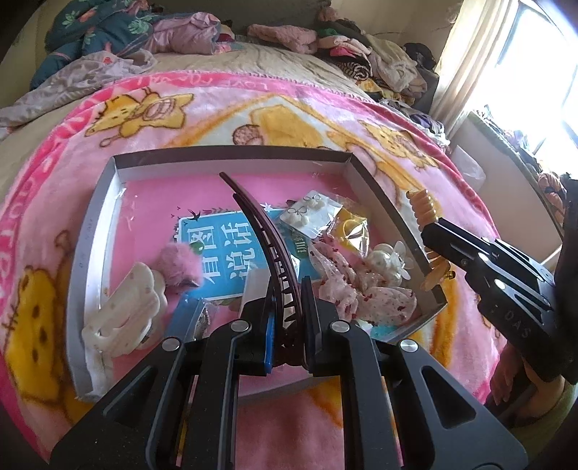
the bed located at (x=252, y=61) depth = 731 mm.
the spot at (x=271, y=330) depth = 81 mm.
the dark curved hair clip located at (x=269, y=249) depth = 102 mm.
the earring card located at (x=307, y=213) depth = 217 mm.
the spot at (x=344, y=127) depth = 430 mm.
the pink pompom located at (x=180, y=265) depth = 134 mm.
